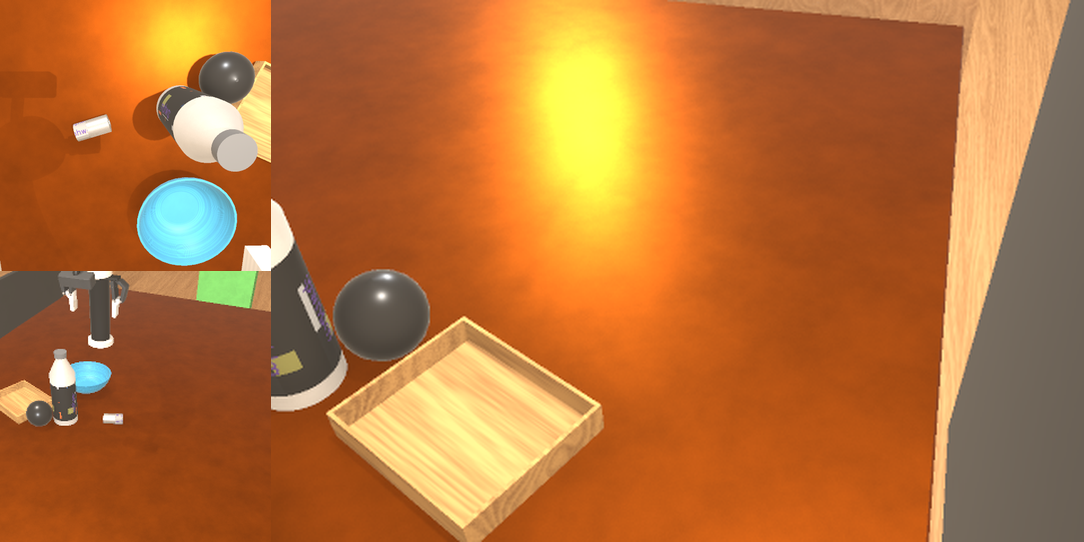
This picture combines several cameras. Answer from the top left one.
To point right at the bottle located at [206, 128], I need to shift 2.9 inches right and 0.7 inches up.
The left-right offset of the tray located at [270, 114] with respect to the end effector is 8.6 inches right.
Compared with the jaws, the bowl located at [186, 221] is off to the right.
Lining up the fingers on the ball located at [227, 77] means moving them 5.0 inches right and 2.1 inches up.
With respect to the fingers, the battery located at [92, 127] is located on the left.
Moving straight along its axis, the tool tip reaches the level of the bottle located at [206, 128] after 5.5 inches.
